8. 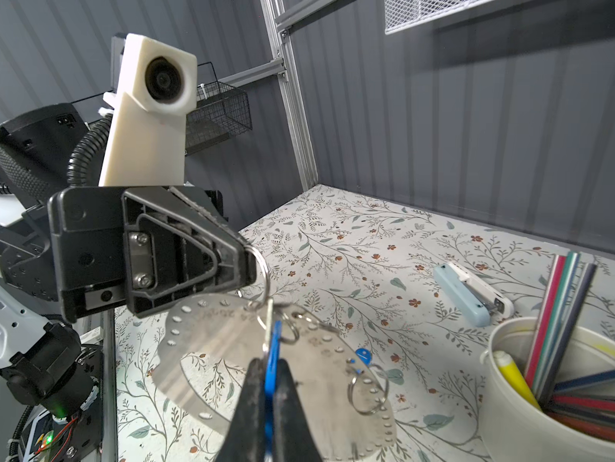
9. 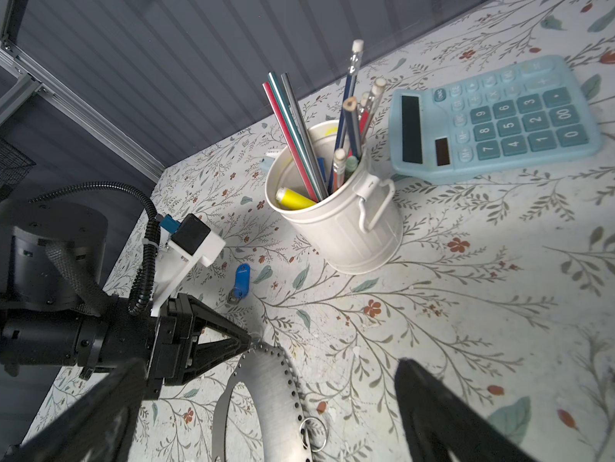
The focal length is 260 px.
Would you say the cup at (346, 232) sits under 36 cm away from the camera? yes
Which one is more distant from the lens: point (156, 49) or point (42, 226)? point (156, 49)
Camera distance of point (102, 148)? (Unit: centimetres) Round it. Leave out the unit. 70
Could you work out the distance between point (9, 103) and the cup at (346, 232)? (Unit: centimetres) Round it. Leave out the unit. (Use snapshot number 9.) 86
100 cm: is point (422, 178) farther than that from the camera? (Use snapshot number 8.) no
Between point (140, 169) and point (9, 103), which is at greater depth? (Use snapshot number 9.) point (140, 169)
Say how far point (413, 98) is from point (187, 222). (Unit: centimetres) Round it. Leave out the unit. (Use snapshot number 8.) 61
